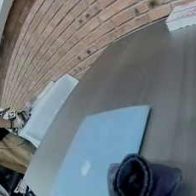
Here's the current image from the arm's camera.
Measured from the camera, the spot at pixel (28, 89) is one hundred seventy-eight centimetres away.
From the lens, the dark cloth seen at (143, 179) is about eight centimetres away.
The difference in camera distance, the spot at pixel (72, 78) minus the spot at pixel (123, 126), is ninety-nine centimetres.
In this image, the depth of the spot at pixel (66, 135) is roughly thirty-three centimetres.
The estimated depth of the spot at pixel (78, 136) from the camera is twenty-six centimetres.
